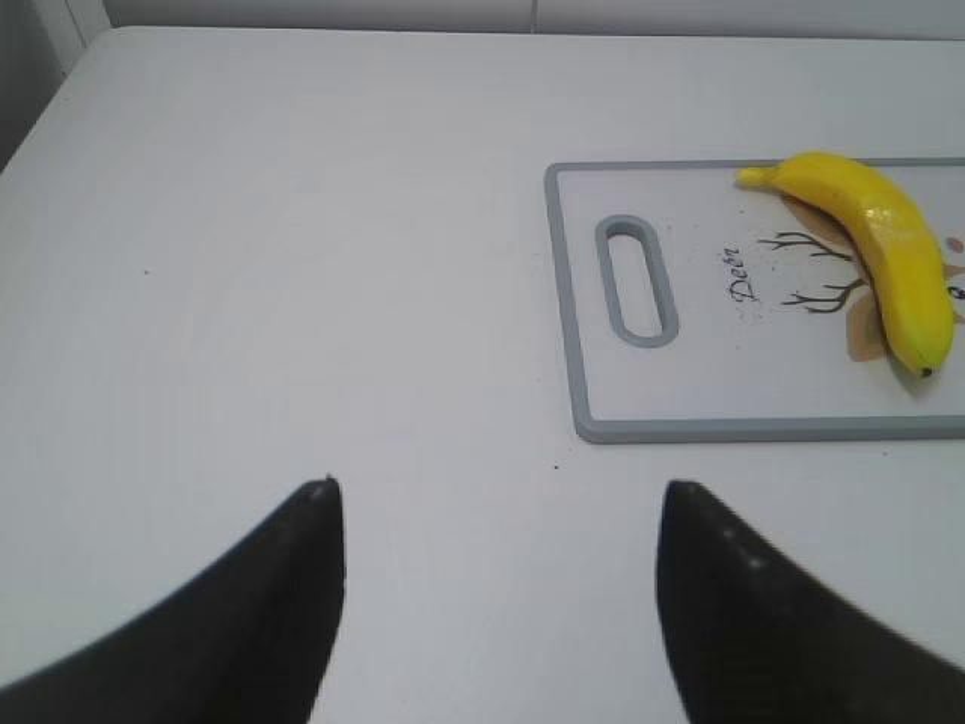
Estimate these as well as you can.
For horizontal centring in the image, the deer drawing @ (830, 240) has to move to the left.
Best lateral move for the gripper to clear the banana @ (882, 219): left.
